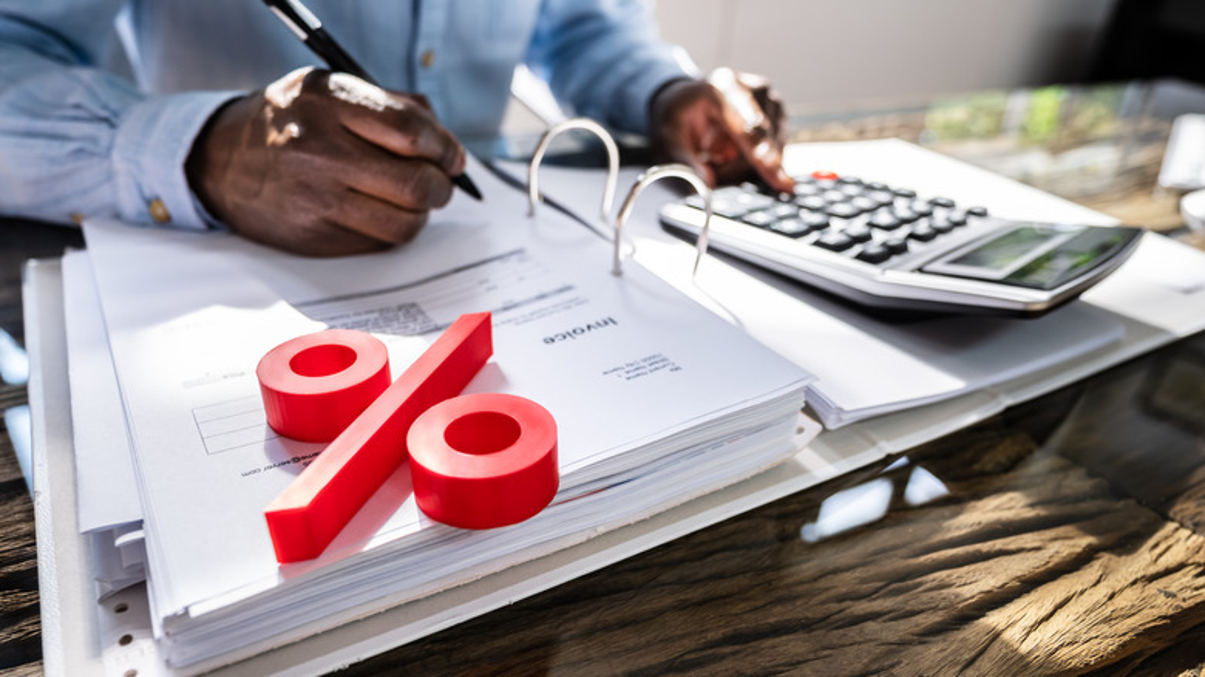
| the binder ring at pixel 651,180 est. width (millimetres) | 47 |
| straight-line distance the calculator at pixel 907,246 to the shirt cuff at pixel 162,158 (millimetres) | 305 |
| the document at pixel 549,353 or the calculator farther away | calculator |
